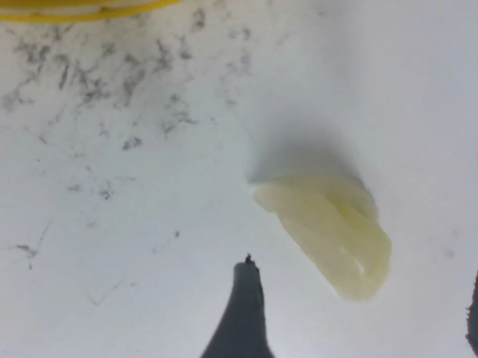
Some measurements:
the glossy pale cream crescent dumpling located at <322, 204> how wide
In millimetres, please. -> 33 mm.
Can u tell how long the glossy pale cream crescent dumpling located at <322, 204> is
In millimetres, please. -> 47 mm.
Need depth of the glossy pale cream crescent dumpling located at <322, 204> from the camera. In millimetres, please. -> 156 mm.
